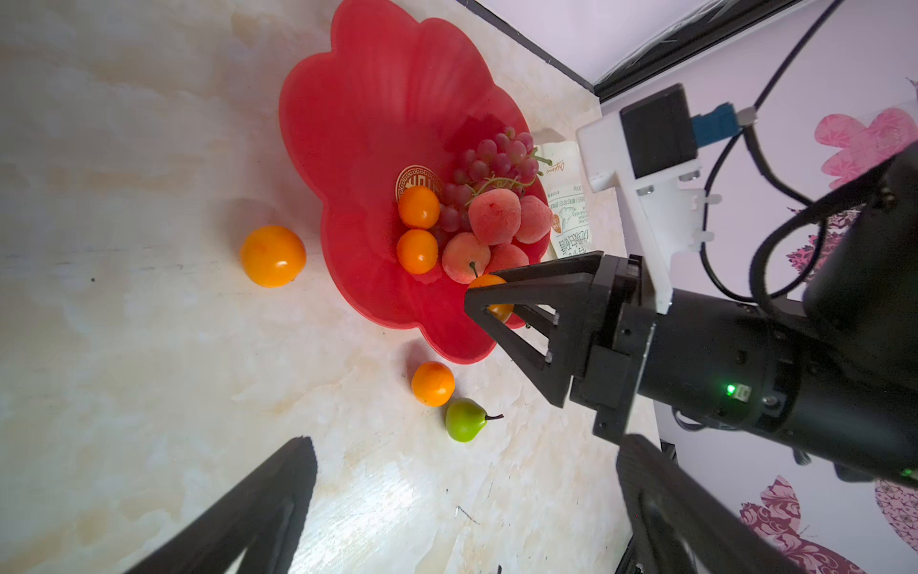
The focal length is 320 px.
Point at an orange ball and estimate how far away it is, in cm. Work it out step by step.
Pixel: (416, 249)
Endpoints: (396, 251), (437, 251)
Span in pixels = 437 - 396 = 41 px
Actual span ~ 3.1 cm
Depth = focal length * actual span / span in pixels = 320 * 3.1 / 41 = 24.2 cm
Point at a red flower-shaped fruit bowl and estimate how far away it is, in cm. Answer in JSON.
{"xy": [390, 102], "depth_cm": 25.8}
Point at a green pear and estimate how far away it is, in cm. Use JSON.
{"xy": [466, 417], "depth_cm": 25.6}
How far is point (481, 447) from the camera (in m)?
0.30
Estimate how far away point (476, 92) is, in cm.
30.4
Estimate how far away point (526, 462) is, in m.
0.34
